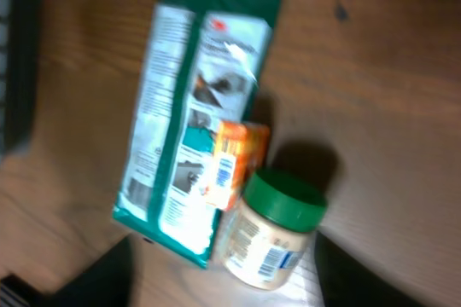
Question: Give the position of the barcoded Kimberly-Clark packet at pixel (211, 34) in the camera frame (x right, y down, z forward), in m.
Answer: (-0.005, -0.114, 0.267)

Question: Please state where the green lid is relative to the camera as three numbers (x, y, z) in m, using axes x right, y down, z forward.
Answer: (0.048, 0.034, 0.201)

